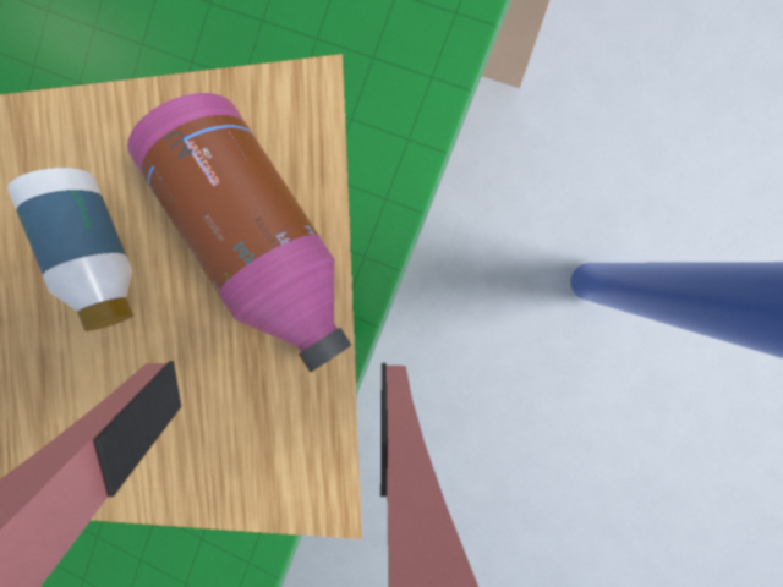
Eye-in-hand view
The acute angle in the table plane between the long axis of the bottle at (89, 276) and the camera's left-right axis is 68 degrees.
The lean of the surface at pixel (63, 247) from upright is 67 degrees.
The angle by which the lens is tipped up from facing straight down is 10 degrees.
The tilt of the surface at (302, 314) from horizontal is 39 degrees.
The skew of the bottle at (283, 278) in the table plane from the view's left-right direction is 56 degrees.
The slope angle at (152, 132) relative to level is 4 degrees.
